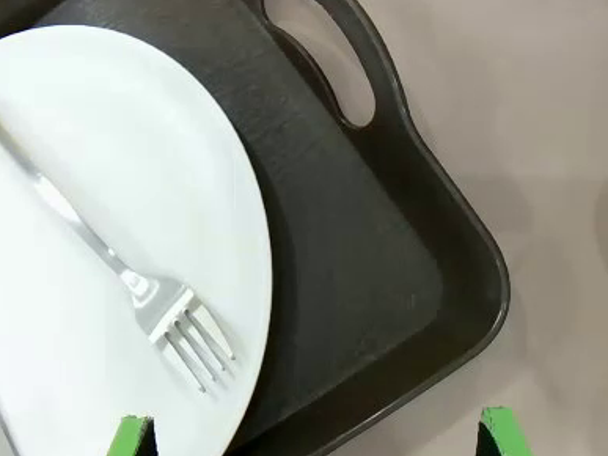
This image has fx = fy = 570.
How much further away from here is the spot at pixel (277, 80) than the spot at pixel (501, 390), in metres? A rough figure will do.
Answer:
0.04 m
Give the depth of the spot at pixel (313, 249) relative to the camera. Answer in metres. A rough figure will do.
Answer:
0.25 m
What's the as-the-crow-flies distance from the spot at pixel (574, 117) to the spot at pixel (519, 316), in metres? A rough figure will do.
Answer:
0.10 m
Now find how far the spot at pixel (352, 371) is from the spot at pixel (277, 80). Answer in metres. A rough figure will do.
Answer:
0.14 m
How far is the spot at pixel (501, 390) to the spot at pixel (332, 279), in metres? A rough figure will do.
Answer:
0.09 m
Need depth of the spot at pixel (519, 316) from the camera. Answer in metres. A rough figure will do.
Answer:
0.23 m
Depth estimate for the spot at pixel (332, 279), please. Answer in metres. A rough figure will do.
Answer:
0.24 m
